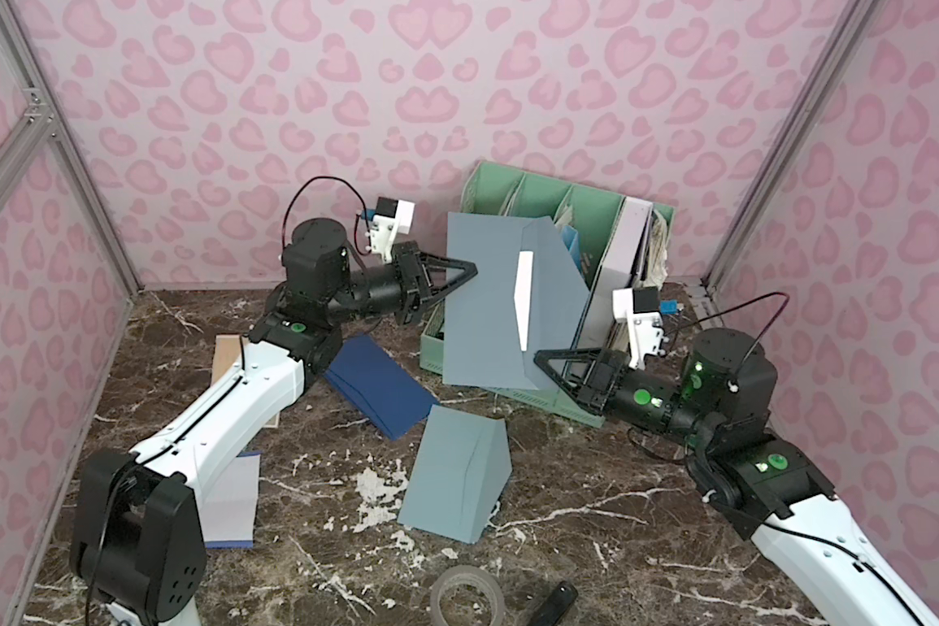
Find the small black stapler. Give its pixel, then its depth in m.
(546, 620), 0.796 m
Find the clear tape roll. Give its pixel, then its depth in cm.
(473, 574), 82.7 cm
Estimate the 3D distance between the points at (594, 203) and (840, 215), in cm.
36.5
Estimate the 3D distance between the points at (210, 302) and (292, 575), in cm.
58.0
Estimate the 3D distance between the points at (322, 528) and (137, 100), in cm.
73.6
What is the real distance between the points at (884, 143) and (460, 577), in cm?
84.6
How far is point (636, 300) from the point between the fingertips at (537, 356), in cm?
12.2
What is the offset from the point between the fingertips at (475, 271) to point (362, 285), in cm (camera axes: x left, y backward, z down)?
13.2, 5.0, 2.2
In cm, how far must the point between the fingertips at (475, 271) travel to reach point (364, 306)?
14.5
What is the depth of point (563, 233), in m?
0.949
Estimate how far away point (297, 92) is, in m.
0.974
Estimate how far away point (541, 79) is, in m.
0.961
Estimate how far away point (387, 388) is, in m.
1.077
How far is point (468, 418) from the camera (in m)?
1.036
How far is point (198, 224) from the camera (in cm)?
116.4
